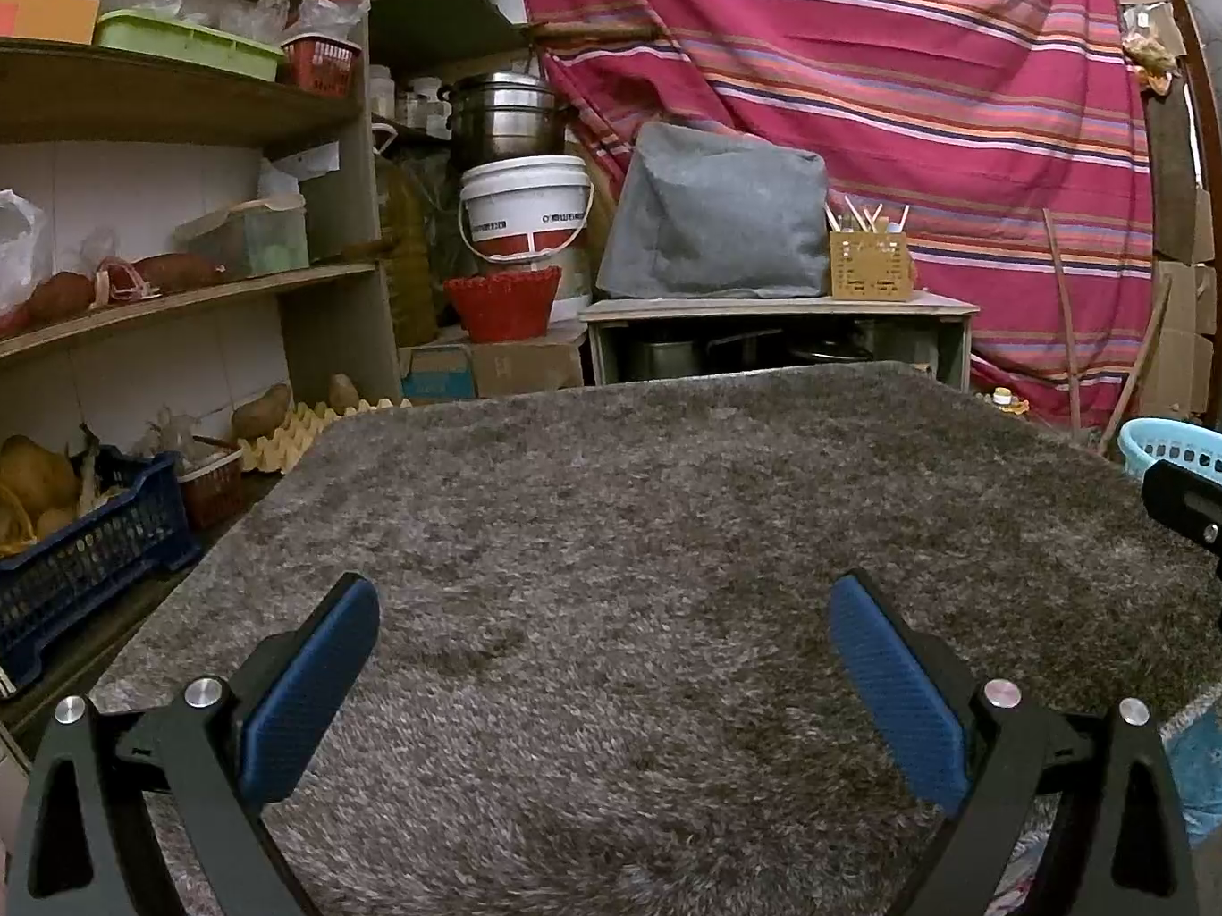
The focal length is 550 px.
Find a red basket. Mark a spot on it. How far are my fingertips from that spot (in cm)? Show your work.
Where the fingertips would meet: pixel (600, 569), depth ≈ 13.1 cm
Red basket: pixel (503, 307), depth ≈ 98.8 cm
Forward = object depth - fingertip depth = 98.8 - 13.1 = 85.7 cm
Right of the fingertips ≈ -17.9 cm
Down from the fingertips ≈ -25.0 cm
Straight-line distance = √(forward² + right² + down²) = √(85.7² + (-17.9)² + (-25.0)²) = 91.0 cm
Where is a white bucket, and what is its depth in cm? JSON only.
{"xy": [528, 206], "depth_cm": 111.5}
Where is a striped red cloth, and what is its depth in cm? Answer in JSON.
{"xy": [915, 21], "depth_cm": 96.0}
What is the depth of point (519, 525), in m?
0.37
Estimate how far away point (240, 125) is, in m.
0.67
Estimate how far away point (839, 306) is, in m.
0.90
